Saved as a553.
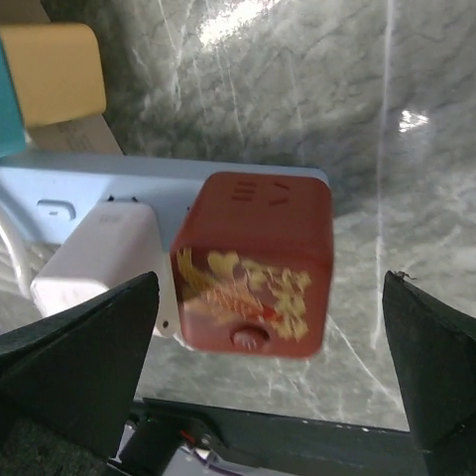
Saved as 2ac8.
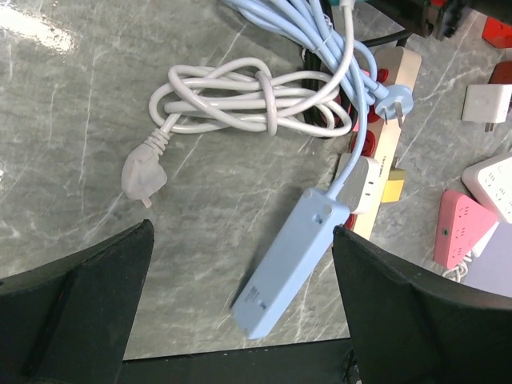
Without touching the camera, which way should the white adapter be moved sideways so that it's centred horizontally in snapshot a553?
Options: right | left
right

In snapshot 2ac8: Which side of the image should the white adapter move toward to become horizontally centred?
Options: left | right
left

